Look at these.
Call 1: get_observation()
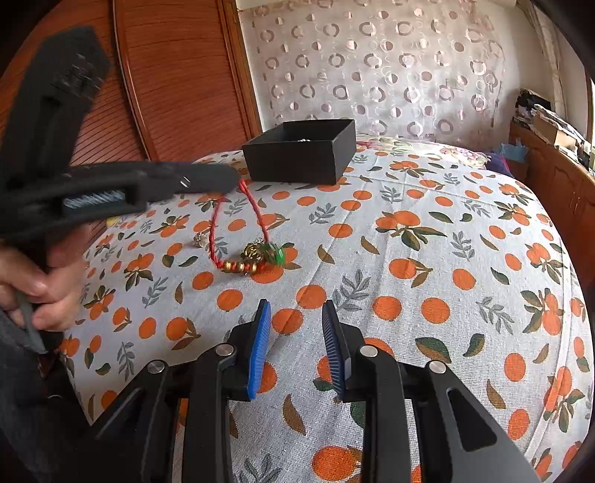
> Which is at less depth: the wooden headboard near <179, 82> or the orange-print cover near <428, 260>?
the orange-print cover
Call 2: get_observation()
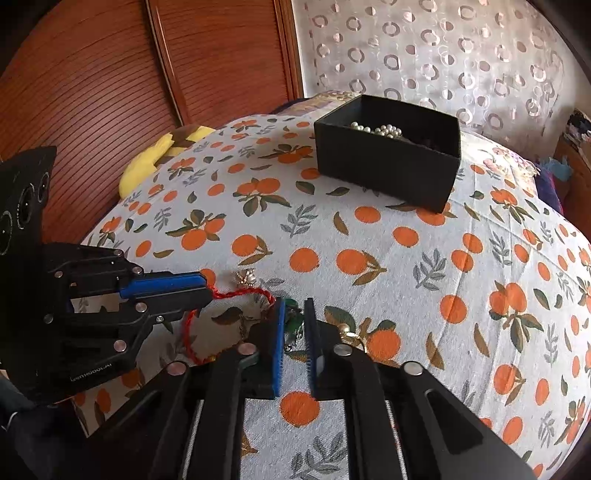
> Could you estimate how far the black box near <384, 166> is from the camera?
16.9cm
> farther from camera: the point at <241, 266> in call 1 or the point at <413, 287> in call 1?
the point at <241, 266> in call 1
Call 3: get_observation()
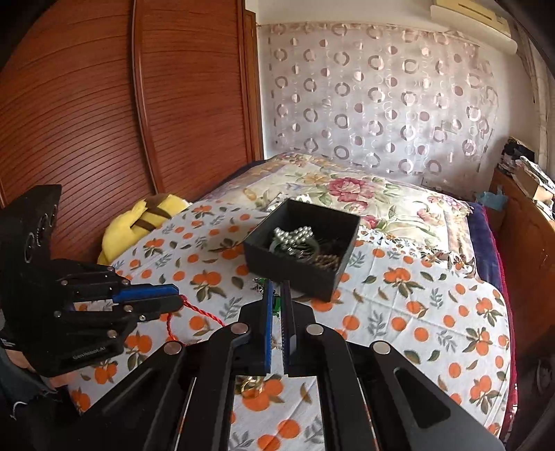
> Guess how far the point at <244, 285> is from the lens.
28.5cm
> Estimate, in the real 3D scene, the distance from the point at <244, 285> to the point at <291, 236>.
10.1cm
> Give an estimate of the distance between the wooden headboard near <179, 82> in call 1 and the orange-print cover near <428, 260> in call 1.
120.5cm
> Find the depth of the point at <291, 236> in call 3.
31.9cm
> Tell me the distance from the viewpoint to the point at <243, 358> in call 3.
6.8cm
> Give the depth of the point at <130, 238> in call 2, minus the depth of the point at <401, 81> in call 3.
-103.8cm
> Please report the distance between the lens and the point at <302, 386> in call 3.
17.2cm
